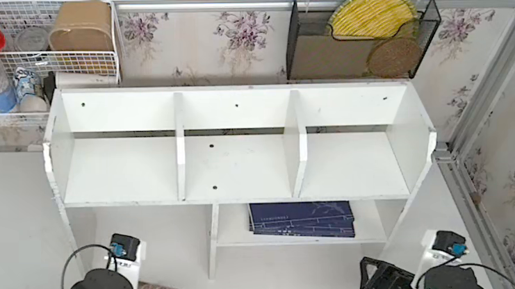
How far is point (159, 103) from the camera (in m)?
0.824
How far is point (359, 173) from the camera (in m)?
0.850
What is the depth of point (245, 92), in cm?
81.4
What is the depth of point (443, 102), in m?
1.192
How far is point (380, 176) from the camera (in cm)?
84.6
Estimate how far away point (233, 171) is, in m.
0.862
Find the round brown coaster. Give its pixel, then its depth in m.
(395, 57), 0.989 m
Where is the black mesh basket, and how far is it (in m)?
(315, 54), 0.974 m
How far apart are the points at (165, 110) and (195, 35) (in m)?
0.312
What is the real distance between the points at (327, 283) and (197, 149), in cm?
37.7
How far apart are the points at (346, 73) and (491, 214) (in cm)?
49.3
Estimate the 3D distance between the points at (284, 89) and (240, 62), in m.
0.316
